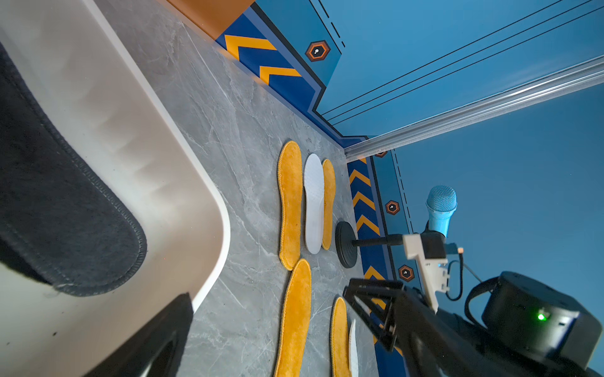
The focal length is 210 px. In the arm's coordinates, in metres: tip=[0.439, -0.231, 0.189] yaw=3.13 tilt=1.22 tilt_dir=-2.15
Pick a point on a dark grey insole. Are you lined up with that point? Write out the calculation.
Dark grey insole: at (65, 212)
Spot straight below the gripper: (146, 300)
Offset right in the picture ≈ -0.064 m
Offset up in the picture ≈ 0.051 m
Picture right, in the arm's axes = (cos(yaw), sin(yaw)) = (cos(3.13), sin(3.13)) = (-1.000, 0.012)
Picture up, in the arm's axes = (-sin(yaw), cos(yaw)) = (-0.012, -1.000)
Move = offset right · picture right + offset up · picture up = -0.064 · (-1.000, 0.012) + 0.051 · (-0.012, -1.000) = (0.063, -0.052) m
New position = tip + move = (0.439, -0.231) + (0.063, -0.052) = (0.502, -0.283) m
Length of the move = √(0.063² + (-0.052)²) = 0.082 m
Lined up (within 0.02 m)? 0.082 ≥ 0.02, so no
